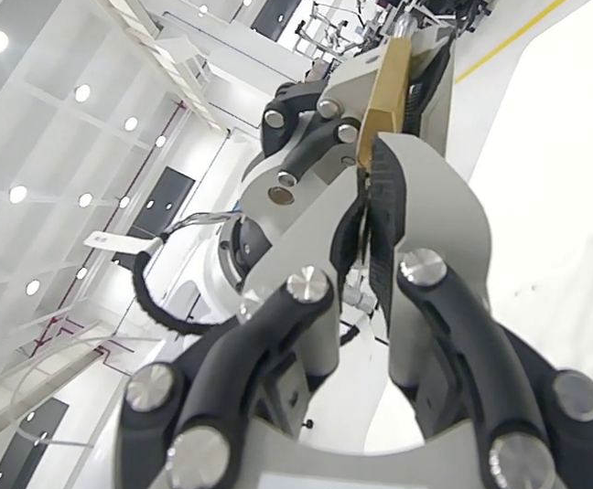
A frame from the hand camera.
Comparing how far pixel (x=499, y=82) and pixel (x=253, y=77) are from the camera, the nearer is pixel (x=499, y=82).
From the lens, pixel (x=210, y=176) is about 6.40 m away.
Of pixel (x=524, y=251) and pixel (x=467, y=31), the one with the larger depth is pixel (x=467, y=31).
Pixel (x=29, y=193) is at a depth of 5.05 m.
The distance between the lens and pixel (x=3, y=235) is 5.02 m.
